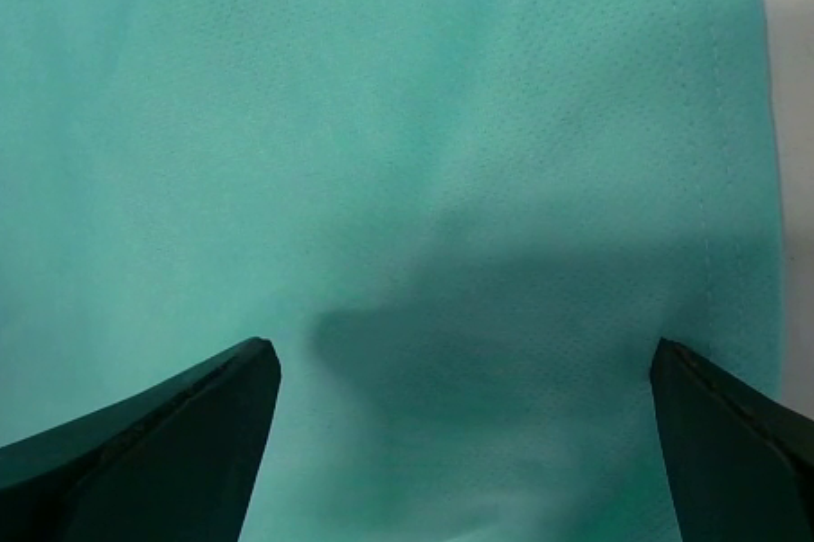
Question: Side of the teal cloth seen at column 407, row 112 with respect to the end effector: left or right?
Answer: left

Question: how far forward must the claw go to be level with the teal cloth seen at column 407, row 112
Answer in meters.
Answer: 0.036 m

